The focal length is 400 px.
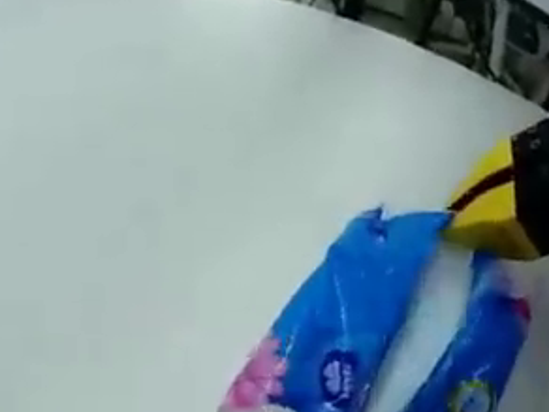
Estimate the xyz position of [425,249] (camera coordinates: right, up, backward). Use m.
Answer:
(0.060, -0.016, -0.150)

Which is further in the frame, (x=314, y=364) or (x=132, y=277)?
(x=132, y=277)

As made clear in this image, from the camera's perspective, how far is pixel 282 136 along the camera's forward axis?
0.865 ft

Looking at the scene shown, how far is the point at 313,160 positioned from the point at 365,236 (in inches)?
4.09

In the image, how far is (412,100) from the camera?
311 millimetres

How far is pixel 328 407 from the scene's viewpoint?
0.360 feet

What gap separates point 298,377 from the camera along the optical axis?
11.6cm

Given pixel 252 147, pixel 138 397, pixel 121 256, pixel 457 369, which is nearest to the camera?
pixel 457 369

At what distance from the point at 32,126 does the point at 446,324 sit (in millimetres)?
304

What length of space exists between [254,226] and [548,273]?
0.615 ft

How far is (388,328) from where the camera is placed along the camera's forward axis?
126 mm

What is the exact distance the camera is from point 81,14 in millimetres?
409

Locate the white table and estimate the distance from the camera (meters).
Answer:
(61,190), 0.223 meters

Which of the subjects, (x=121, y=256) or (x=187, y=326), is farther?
(x=121, y=256)

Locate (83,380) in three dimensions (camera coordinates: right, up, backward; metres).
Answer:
(-0.088, -0.075, -0.152)

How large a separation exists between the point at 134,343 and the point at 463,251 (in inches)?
6.00

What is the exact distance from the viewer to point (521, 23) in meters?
1.45

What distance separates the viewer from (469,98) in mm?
329
